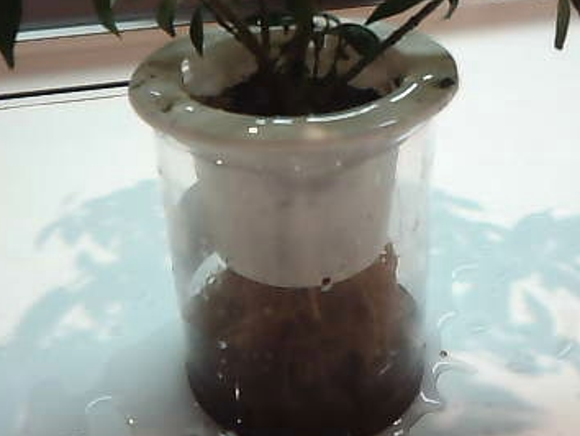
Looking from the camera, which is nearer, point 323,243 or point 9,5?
point 9,5

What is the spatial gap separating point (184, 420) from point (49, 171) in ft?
0.785

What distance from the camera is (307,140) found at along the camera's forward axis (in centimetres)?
21.3

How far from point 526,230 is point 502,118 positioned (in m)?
0.136

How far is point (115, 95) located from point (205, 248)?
0.350 m

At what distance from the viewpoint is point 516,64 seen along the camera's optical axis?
23.30 inches

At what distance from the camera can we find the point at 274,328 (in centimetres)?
27.1

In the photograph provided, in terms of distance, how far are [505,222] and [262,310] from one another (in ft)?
0.636

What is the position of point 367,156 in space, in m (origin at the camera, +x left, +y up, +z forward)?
(-0.024, 0.019, 0.230)

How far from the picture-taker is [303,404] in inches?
11.12

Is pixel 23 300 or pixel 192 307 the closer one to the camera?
pixel 192 307

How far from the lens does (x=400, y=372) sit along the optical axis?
0.298 meters

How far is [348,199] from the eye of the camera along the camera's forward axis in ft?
0.791

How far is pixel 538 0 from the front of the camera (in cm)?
72.0

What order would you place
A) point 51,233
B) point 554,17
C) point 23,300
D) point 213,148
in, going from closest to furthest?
1. point 213,148
2. point 23,300
3. point 51,233
4. point 554,17

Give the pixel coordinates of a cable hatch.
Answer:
(13, 86)

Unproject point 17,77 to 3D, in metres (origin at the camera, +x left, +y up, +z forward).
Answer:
(0.229, 0.118, 0.618)

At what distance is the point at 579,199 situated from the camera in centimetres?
42.6
